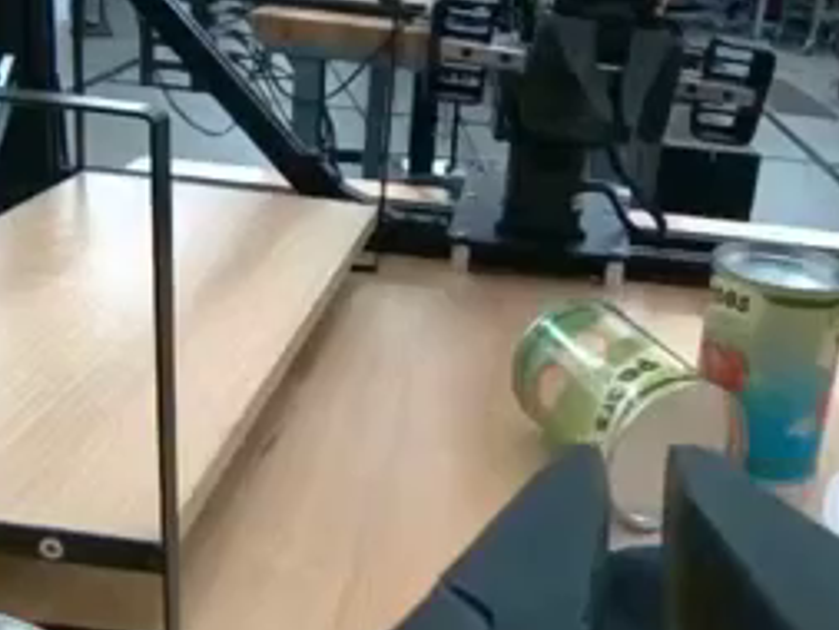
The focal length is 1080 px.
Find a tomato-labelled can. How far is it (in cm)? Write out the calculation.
Pixel: (784, 290)
Endpoints: (699, 347), (833, 374)
Size in the image = √((833 - 699)² + (374 - 347)²) = 137 px
True size ≈ 6.2 cm
Distance = focal length × true size / size in the image = 1080 × 6.2 / 137 = 48.9 cm
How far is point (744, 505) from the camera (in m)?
0.09
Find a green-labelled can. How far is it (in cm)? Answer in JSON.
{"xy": [615, 396], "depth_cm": 42.7}
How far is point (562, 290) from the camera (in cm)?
71.8
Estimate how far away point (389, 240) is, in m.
0.75
